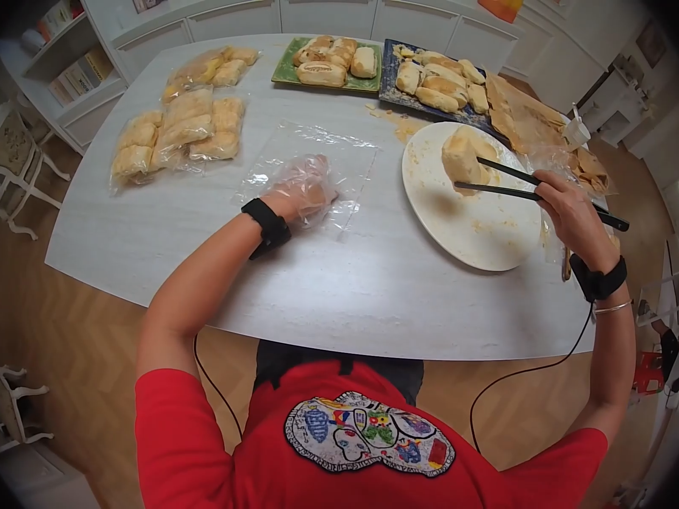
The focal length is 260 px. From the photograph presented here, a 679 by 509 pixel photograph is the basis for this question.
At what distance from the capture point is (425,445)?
20.4cm

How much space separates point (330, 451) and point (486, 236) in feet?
1.301

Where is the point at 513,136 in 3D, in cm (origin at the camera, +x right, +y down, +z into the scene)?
(43.1, -29.2, 48.7)

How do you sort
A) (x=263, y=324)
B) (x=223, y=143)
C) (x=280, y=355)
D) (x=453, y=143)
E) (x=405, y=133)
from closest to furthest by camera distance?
1. (x=453, y=143)
2. (x=263, y=324)
3. (x=223, y=143)
4. (x=405, y=133)
5. (x=280, y=355)

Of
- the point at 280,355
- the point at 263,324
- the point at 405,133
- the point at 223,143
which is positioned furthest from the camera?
the point at 280,355

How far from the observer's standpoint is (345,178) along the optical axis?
418 mm

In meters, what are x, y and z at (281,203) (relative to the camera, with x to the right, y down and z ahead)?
(-0.070, -0.062, 0.305)

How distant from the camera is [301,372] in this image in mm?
449

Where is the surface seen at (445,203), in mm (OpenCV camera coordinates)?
(178, -85, 408)

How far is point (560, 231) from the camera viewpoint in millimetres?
233

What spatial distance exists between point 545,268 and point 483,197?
7.90 inches

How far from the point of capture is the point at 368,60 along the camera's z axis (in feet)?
1.493

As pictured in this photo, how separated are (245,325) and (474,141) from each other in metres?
0.506

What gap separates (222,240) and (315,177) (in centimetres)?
14.9

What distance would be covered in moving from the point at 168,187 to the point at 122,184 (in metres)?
0.128

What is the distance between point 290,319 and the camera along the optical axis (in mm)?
354

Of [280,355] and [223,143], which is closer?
[223,143]

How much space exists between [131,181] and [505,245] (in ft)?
2.366

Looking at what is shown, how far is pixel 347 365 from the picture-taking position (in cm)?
45.2

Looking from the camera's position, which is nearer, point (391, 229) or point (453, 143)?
point (453, 143)

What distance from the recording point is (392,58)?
1.702ft

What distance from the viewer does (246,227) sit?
0.276 meters
